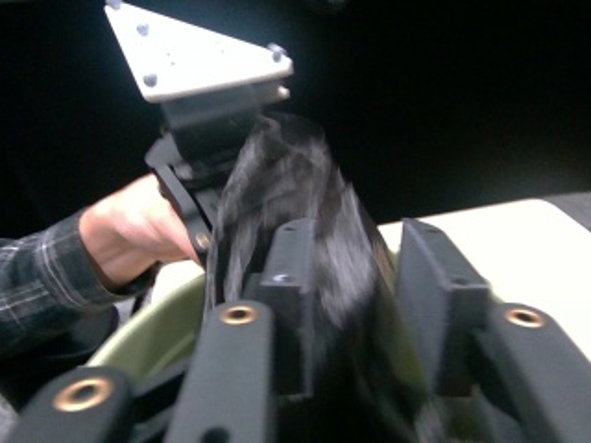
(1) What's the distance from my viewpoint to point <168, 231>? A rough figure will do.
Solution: 0.22 metres
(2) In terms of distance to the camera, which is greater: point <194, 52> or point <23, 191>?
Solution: point <23, 191>
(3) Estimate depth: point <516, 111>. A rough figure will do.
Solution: 1.29 metres
